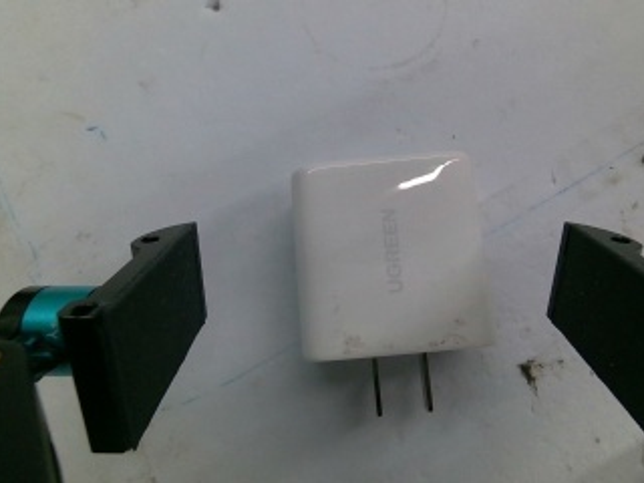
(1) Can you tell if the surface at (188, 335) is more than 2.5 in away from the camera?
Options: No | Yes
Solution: Yes
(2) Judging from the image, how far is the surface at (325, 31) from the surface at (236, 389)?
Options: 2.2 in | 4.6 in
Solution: 4.6 in
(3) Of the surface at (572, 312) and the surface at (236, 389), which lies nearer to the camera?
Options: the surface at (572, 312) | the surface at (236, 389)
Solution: the surface at (572, 312)
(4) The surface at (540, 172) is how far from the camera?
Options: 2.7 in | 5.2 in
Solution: 5.2 in
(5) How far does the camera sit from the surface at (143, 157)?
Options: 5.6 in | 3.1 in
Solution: 5.6 in
